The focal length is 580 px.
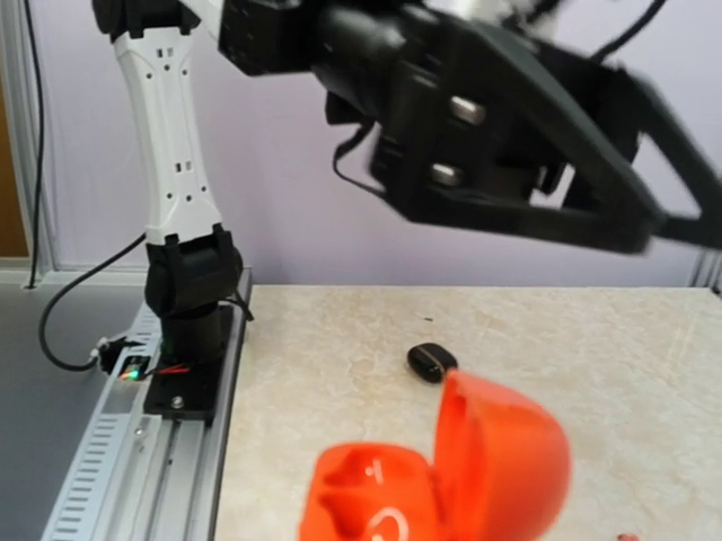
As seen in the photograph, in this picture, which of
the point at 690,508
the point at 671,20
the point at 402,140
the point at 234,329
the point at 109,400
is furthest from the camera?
the point at 671,20

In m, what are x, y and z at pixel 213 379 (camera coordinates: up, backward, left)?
(-0.109, -0.563, 0.142)

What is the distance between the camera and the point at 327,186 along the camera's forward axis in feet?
2.511

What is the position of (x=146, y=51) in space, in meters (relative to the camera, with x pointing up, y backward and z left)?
(0.187, -0.457, 0.178)

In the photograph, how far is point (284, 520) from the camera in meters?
0.427

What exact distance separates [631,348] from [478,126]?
0.603 meters

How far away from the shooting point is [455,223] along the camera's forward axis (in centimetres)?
17.5

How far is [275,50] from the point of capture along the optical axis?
278 mm

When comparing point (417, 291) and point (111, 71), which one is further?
point (417, 291)

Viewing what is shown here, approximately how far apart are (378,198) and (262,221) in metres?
0.162

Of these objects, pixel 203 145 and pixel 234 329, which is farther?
pixel 203 145

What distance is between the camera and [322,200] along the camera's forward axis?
774 millimetres

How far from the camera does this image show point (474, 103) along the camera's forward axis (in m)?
0.162

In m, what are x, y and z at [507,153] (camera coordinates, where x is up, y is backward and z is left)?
(0.044, -0.211, -0.057)

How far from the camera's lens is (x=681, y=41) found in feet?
2.326

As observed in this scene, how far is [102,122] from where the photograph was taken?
0.698 metres

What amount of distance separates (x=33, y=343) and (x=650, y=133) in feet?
2.118

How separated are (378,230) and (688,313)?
463 millimetres

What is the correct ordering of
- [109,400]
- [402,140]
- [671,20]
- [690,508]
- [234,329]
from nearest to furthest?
[402,140] → [690,508] → [109,400] → [234,329] → [671,20]

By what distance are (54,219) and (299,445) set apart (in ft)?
1.631

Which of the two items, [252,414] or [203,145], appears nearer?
[252,414]

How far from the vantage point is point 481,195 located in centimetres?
17.9

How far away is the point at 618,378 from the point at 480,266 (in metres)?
0.286
